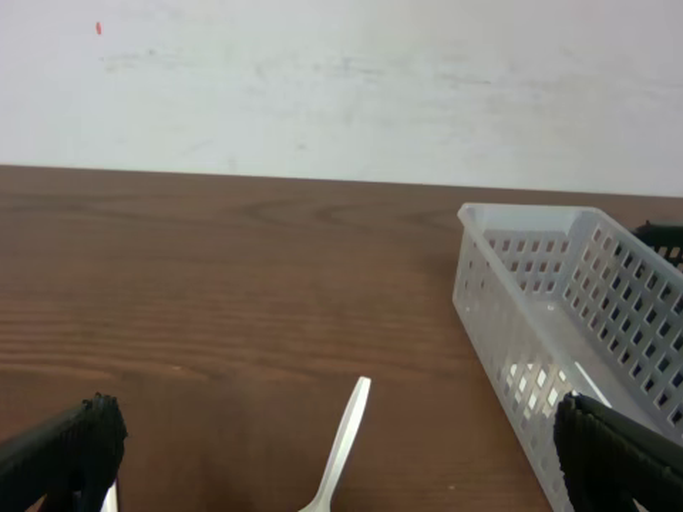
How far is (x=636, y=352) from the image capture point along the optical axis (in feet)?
1.108

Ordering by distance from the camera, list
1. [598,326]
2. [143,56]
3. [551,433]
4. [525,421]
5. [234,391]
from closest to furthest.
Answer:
[551,433] → [525,421] → [234,391] → [598,326] → [143,56]

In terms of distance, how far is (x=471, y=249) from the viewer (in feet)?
1.162

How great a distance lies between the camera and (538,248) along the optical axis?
0.396 meters

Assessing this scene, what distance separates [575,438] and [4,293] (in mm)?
425

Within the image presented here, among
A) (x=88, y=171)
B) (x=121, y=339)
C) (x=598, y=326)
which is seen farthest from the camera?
(x=88, y=171)

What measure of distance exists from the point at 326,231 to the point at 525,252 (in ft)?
0.679

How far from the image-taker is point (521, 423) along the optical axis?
0.291 m

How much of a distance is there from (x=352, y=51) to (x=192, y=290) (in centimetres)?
33.0

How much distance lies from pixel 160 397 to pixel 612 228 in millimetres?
355

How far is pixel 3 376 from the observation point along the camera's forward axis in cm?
29.9

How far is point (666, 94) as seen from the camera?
59.4 centimetres

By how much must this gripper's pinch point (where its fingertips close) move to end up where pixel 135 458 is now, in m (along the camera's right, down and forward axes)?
(-0.116, 0.082, 0.166)

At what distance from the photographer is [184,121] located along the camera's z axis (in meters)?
0.562

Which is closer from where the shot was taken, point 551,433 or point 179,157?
point 551,433

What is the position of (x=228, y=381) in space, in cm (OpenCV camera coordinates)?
(-7.8, 8.6, 31.6)

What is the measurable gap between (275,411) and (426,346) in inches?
5.17

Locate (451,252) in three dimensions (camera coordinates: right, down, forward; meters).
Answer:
(0.117, -0.004, 0.492)

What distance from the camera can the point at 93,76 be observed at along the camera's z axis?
1.729 ft

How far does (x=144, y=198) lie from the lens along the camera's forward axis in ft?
1.745

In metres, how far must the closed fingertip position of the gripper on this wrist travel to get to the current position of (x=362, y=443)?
0.207

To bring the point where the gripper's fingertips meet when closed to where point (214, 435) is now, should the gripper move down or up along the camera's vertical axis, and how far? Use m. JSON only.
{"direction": "down", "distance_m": 0.076}

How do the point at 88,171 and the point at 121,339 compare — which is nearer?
the point at 121,339

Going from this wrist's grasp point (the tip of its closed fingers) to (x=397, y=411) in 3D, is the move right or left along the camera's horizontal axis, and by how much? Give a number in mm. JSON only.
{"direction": "right", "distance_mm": 39}

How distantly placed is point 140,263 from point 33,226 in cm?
13.7

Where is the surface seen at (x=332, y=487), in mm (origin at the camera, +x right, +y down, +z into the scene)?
(-5, 129, 257)
